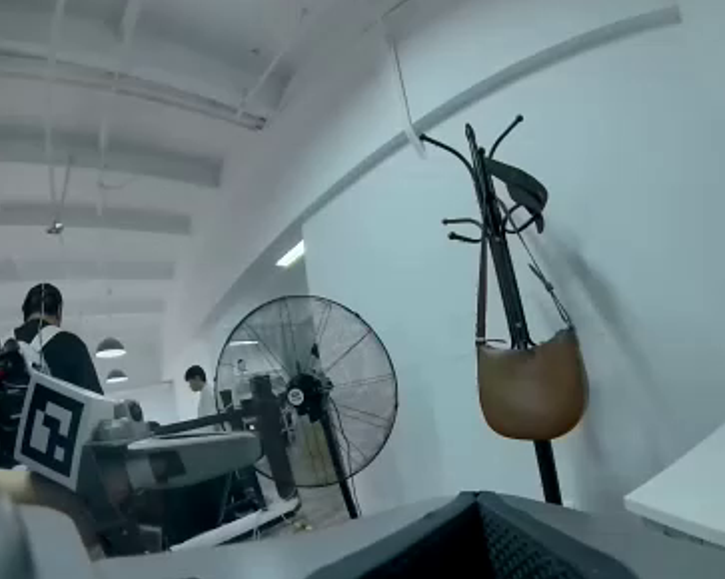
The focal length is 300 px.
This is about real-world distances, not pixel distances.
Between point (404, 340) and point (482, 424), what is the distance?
1.743 feet

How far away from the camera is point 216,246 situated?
11.635 ft

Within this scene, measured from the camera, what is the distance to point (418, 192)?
1.389 metres

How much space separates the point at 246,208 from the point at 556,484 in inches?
120.45

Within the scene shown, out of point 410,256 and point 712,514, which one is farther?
point 410,256

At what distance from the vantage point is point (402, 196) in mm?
1463

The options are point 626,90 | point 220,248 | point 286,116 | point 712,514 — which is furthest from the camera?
point 220,248

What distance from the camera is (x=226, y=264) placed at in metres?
3.237

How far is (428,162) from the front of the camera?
4.460 feet

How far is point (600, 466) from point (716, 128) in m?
1.233

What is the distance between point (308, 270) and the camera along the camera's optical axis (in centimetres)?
207.9

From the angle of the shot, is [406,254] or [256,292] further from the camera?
[256,292]

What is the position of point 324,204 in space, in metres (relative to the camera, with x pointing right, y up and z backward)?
(-0.247, 0.528, -1.981)

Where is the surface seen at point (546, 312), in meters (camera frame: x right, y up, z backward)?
(0.620, -0.064, -0.898)

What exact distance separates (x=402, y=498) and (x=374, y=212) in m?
1.526

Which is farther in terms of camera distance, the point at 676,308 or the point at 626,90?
the point at 626,90

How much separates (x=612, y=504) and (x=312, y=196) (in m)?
2.227

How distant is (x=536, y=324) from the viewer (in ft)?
3.026

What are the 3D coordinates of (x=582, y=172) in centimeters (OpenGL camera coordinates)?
(70.5, 44.1, -83.2)

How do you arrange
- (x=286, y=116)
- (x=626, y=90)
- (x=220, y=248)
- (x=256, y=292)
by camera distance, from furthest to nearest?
(x=220, y=248), (x=256, y=292), (x=286, y=116), (x=626, y=90)

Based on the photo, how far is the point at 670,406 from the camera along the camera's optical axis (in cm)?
53.7

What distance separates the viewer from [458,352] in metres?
1.165

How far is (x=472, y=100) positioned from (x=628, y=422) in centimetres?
144.7
